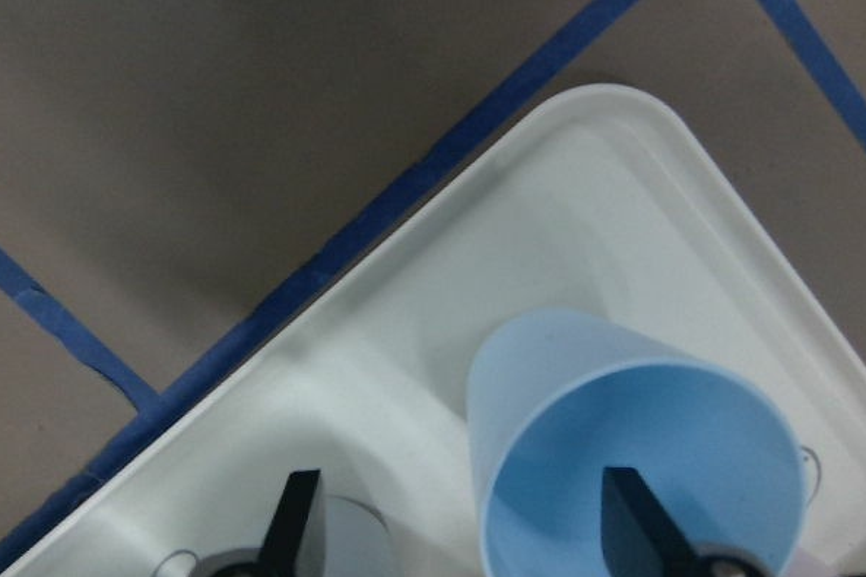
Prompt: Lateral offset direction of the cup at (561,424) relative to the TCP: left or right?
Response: right

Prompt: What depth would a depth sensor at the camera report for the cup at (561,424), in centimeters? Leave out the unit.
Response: 23.2

